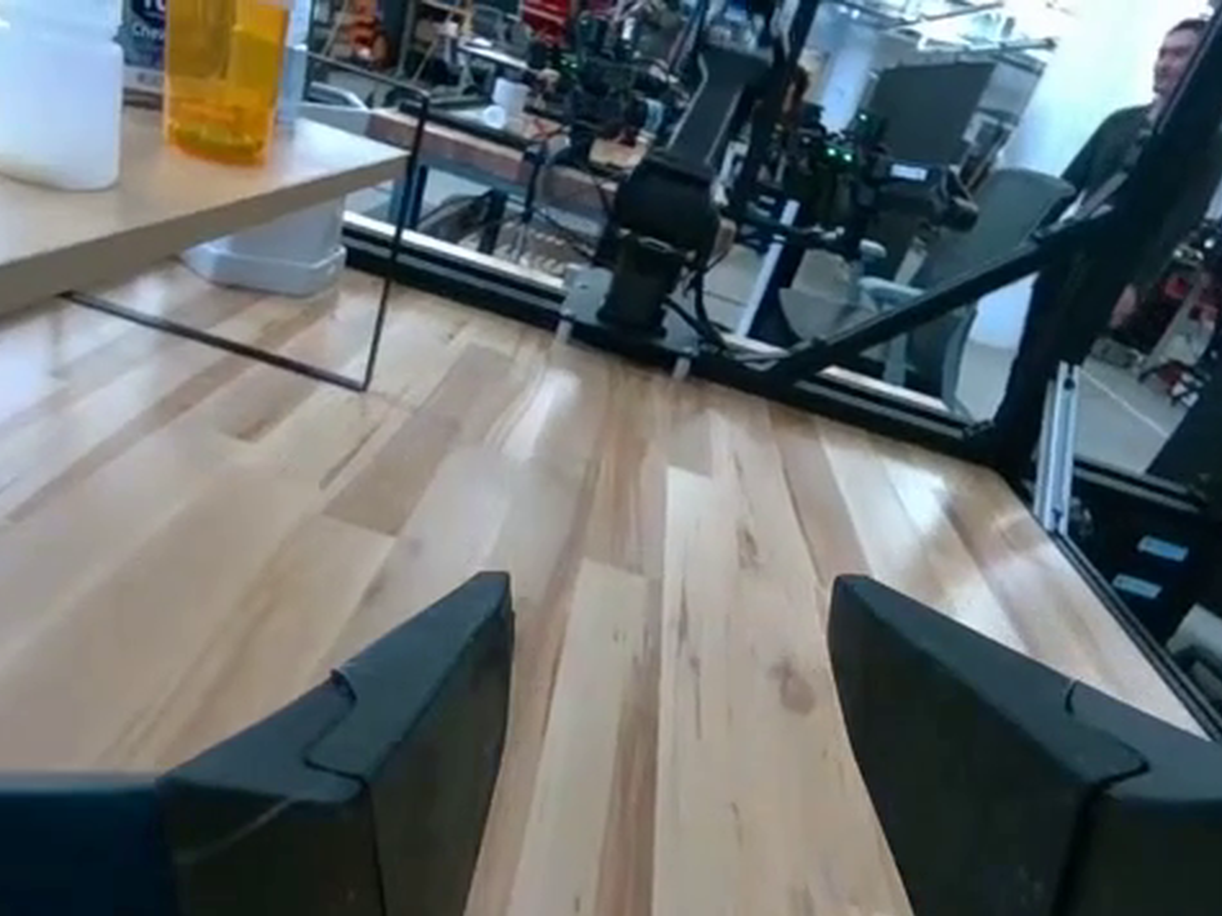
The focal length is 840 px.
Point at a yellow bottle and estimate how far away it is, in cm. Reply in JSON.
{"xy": [222, 140], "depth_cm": 31.5}
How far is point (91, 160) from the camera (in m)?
0.235
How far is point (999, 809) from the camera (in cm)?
6.9
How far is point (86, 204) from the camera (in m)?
0.231
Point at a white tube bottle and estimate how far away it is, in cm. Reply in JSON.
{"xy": [50, 52], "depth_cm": 21.9}
